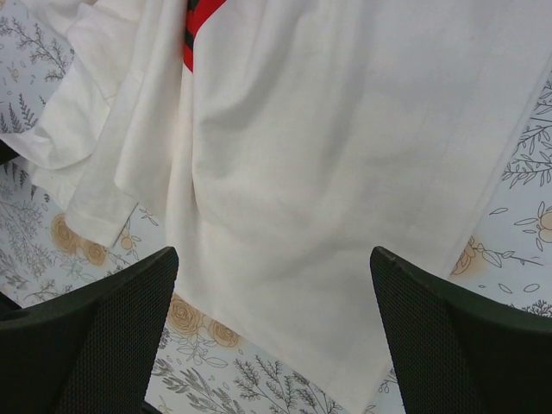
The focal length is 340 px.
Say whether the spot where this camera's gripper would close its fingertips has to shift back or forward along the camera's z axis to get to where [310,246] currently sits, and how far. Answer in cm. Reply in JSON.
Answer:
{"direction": "forward", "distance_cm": 7.8}

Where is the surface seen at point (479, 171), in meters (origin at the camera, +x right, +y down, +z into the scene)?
(0.111, -0.021, 0.182)

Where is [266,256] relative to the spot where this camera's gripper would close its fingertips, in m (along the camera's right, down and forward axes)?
(-0.006, 0.013, 0.092)

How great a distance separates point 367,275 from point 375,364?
0.199 ft

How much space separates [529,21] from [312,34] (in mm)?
111

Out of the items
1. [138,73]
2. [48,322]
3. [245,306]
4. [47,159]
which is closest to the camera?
[48,322]

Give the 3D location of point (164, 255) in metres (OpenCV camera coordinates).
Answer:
(-0.044, 0.018, 0.132)

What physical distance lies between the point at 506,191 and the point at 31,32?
0.395 m

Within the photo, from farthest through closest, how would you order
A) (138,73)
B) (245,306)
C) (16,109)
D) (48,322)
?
(16,109) → (245,306) → (138,73) → (48,322)

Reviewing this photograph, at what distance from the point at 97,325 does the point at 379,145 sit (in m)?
0.172

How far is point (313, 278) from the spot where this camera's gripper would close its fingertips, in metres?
0.089

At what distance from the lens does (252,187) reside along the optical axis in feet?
0.781

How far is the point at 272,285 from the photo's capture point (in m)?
0.243

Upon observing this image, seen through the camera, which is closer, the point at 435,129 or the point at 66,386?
the point at 66,386

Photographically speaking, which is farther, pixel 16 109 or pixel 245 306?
pixel 16 109

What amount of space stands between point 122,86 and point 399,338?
22.2 centimetres

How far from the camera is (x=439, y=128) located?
187 mm

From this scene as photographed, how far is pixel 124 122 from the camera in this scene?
232mm

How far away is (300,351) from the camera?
0.242m

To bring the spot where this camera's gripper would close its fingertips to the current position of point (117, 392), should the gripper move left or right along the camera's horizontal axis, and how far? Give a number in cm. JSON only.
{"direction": "left", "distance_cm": 4.3}

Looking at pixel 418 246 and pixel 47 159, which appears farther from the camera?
pixel 47 159

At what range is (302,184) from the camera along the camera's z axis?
0.733 ft

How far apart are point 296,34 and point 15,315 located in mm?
202

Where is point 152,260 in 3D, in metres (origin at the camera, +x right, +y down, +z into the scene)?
(-0.045, 0.018, 0.123)

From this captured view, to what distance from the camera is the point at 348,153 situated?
8.21 inches

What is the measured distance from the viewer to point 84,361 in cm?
7.8

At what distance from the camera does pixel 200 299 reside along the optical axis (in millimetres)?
267
